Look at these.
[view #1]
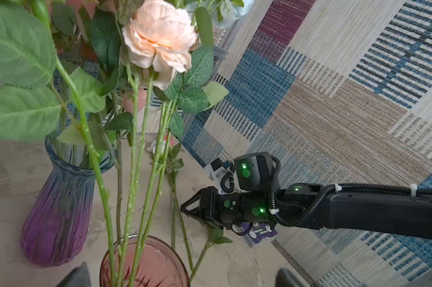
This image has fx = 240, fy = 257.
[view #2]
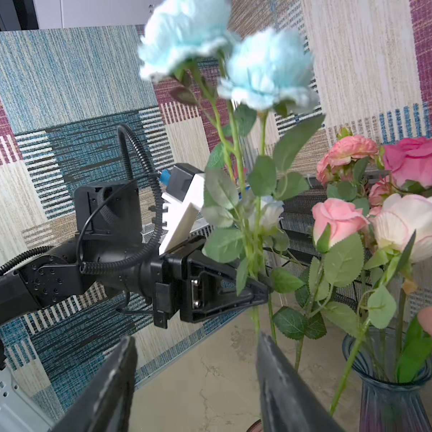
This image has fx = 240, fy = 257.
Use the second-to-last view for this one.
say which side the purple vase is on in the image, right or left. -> Left
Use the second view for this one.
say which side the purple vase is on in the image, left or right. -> Right
